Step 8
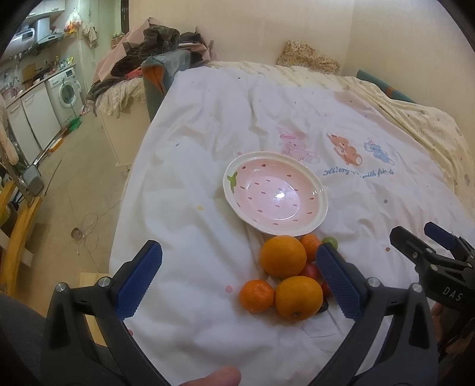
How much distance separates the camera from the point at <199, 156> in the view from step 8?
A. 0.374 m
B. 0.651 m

A.

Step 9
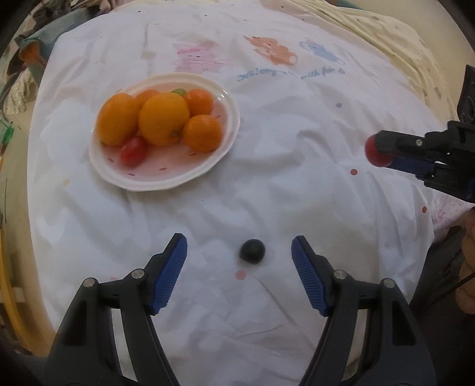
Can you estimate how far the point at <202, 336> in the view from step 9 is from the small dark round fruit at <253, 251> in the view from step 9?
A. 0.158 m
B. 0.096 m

B.

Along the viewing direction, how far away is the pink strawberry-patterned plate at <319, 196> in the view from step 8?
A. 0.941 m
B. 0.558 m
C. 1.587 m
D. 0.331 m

D.

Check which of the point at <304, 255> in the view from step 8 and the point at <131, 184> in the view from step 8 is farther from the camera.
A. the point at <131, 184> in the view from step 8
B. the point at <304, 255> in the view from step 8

A.

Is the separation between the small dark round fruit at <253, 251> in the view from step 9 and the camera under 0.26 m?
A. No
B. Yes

B.

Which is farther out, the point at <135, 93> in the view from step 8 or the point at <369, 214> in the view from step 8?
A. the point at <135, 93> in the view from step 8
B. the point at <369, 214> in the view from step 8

A.

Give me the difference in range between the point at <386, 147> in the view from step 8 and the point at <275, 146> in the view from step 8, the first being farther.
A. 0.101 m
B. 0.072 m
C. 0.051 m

B.

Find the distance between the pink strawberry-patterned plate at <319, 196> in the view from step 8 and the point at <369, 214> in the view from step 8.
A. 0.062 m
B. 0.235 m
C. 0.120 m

C.

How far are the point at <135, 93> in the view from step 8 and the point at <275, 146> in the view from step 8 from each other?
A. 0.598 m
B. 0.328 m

A.

